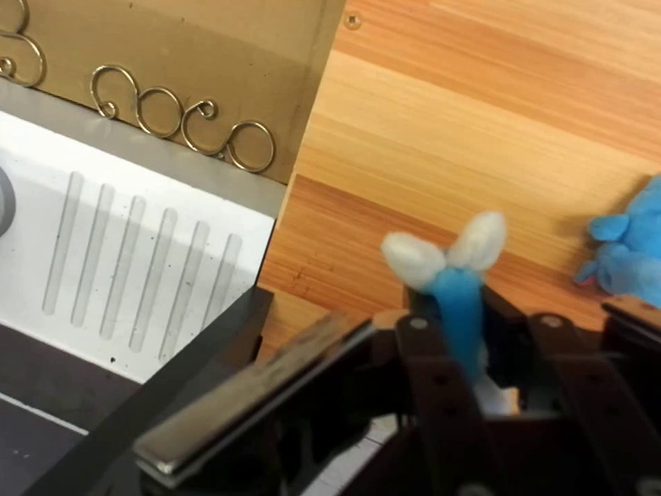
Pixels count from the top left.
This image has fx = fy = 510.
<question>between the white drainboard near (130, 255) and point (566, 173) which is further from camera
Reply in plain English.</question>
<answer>As for the white drainboard near (130, 255) and point (566, 173), the farther away is the white drainboard near (130, 255).</answer>
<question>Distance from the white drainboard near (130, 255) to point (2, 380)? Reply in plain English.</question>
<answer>distance from point (2, 380) to the white drainboard near (130, 255) is roughly 9 cm</answer>
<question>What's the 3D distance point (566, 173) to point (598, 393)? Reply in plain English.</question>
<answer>A straight line from point (566, 173) to point (598, 393) would be 16 cm long.</answer>
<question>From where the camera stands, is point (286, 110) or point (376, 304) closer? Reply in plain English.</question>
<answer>Of point (286, 110) and point (376, 304), the shallower in depth is point (376, 304).</answer>
